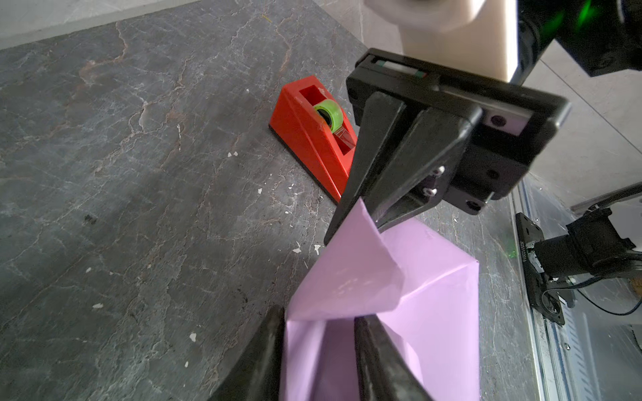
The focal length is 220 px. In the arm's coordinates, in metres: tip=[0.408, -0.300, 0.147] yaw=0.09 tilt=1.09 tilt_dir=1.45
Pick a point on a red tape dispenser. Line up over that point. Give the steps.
Red tape dispenser: at (313, 139)
Going straight down, the gripper lands at: (318, 320)
Offset right in the image ≈ 0.028 m (measured parallel to the ground, though from here the point appears left of the landing spot)
Offset up in the image ≈ 0.183 m
Image right, in the arm's axes = (cos(yaw), sin(yaw)) = (cos(0.09), sin(0.09)) = (0.996, 0.090)
Image up, in the arm's axes = (-sin(yaw), cos(yaw)) = (-0.090, 0.996)
Move = offset right × image right + offset up × image up = 0.028 × (0.996, 0.090) + 0.183 × (-0.090, 0.996) = (0.011, 0.185) m
New position = tip + move = (0.408, -0.300) + (0.011, 0.185) = (0.419, -0.115) m
Length of the move = √(0.011² + 0.185²) = 0.185 m
Lined up before moving (within 0.02 m)? 0.185 ≥ 0.02, so no
